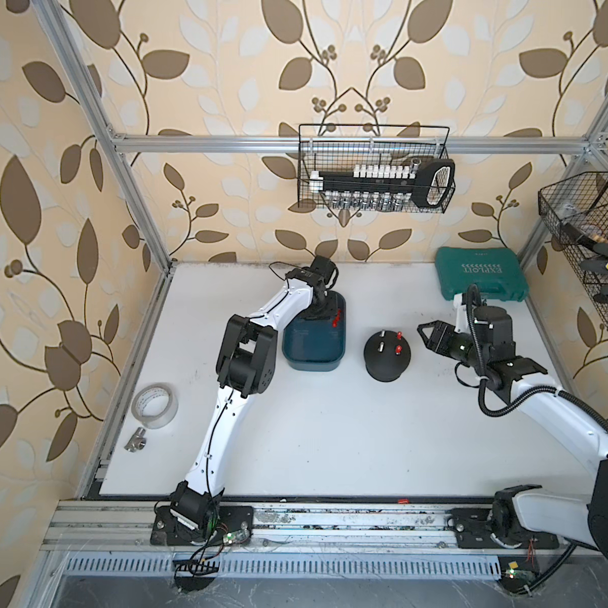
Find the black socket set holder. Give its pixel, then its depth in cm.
(431, 182), 85.3 cm
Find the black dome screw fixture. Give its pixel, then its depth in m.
(379, 372), 0.940 m
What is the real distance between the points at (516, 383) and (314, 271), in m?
0.489
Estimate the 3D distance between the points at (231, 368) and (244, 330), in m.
0.072
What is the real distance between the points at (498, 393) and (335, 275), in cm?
46.1
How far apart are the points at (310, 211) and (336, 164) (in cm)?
19.1
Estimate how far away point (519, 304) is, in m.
1.118
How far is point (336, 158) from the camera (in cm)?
95.0
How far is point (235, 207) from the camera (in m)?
1.101
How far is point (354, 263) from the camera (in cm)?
124.4
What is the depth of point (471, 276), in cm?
114.9
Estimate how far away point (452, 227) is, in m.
1.155
